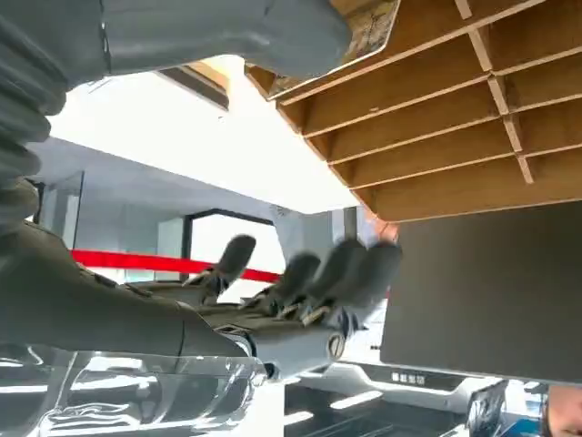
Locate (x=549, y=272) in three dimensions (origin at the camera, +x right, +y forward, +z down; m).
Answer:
(0.170, 0.249, 0.036)

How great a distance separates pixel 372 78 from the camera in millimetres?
203

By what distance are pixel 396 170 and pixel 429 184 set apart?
0.029 metres

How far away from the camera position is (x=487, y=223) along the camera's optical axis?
0.959ft

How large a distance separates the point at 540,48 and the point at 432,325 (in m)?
0.194

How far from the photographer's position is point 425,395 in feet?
24.379

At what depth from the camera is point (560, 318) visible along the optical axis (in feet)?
0.765

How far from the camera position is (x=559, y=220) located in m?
0.261

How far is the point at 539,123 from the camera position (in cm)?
19.0

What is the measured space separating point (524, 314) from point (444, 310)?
0.171ft

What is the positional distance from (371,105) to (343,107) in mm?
18

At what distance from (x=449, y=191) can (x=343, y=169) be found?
67mm

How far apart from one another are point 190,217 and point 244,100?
3853 mm

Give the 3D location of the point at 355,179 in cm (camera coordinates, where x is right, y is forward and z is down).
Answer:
(4.2, 25.4, -2.5)

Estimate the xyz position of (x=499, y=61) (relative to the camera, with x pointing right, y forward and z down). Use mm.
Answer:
(88, 161, -66)

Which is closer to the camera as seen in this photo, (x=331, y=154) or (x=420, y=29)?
(x=420, y=29)

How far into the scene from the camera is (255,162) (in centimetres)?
55.5

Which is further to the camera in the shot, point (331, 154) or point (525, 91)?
point (331, 154)

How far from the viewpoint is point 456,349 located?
26.2cm

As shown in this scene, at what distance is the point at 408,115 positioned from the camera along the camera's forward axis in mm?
209

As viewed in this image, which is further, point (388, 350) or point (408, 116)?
point (388, 350)
